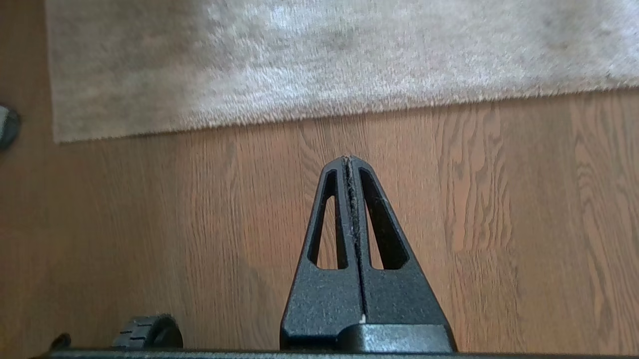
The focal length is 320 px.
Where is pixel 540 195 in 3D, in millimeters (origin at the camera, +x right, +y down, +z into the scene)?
(403, 24, 582)

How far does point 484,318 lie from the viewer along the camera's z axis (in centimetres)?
56.9

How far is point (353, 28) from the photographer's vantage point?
599 mm

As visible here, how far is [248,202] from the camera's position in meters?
0.61

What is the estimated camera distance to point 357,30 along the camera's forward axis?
599 millimetres

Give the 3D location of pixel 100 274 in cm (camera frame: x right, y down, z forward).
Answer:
(-42.3, 17.9, 61.5)

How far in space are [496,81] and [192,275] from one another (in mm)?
673

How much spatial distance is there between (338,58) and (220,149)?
280 millimetres

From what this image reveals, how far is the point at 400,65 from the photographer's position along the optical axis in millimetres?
593

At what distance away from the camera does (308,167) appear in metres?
0.60

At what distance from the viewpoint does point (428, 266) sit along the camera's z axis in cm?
57.8

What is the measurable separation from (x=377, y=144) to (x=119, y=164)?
49.8 cm

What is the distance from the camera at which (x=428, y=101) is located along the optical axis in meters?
0.59

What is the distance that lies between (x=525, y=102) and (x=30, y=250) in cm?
98.4

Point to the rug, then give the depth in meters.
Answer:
(349, 60), 0.597 meters
